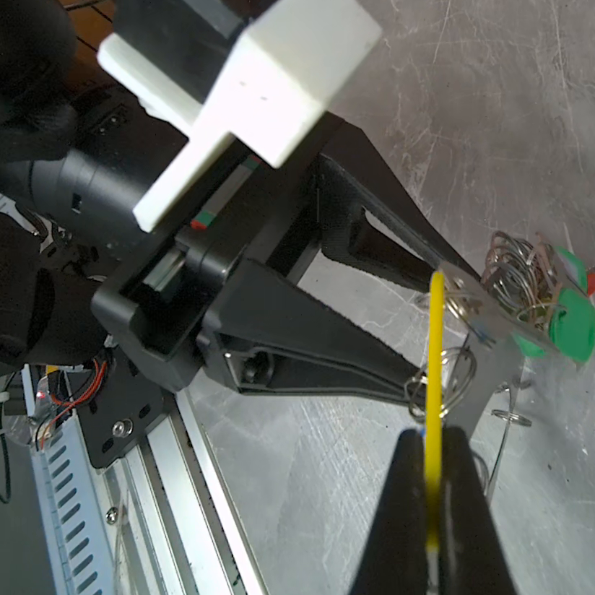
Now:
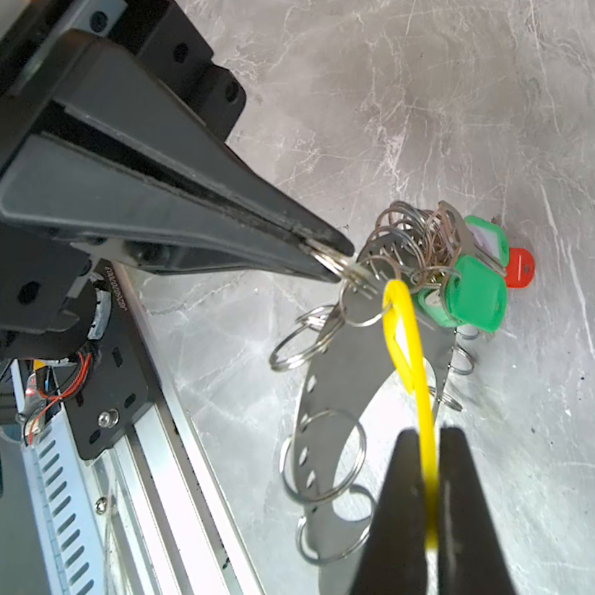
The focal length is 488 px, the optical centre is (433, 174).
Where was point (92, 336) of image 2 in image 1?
[109, 344]
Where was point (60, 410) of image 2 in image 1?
[71, 416]
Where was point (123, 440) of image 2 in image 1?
[135, 450]
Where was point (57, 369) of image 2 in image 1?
[70, 375]
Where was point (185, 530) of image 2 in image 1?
[197, 545]
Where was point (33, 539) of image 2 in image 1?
[40, 546]
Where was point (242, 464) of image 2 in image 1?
[257, 482]
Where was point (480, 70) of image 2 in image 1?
[506, 104]
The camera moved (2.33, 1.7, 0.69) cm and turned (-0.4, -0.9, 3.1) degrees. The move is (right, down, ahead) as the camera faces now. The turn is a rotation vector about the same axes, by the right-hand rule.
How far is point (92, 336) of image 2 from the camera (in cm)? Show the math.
Same point in image 1: (109, 344)
Lens distortion: small, but non-square pixels can throw off triangulation
Estimated depth ≈ 37.4 cm
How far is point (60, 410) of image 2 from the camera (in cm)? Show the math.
Same point in image 1: (71, 416)
Lens distortion: small, but non-square pixels can throw off triangulation
Estimated depth ≈ 37.6 cm
